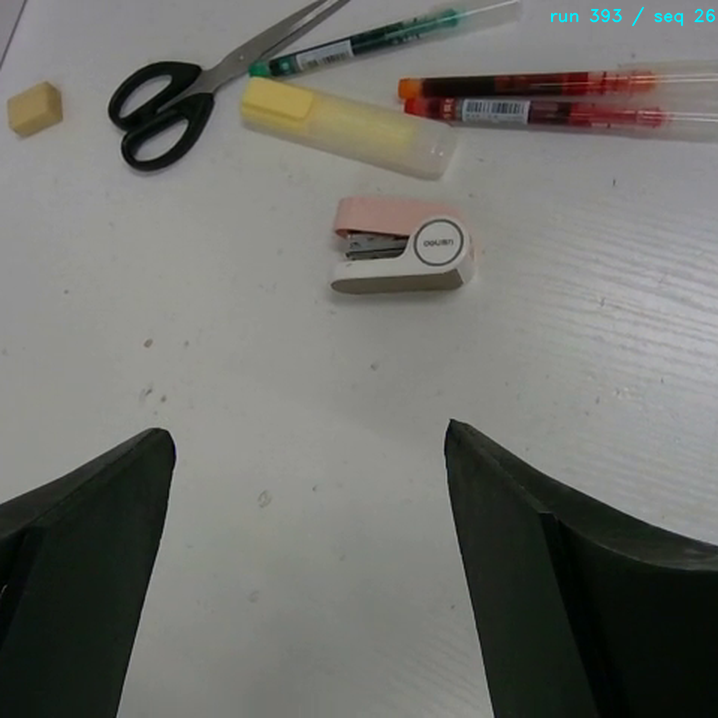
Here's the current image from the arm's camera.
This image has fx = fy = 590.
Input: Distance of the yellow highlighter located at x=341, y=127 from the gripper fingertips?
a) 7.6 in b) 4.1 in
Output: a) 7.6 in
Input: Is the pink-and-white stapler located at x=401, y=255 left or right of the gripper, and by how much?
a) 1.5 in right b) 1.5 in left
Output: a) 1.5 in right
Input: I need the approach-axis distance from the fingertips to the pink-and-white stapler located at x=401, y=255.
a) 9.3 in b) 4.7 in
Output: b) 4.7 in
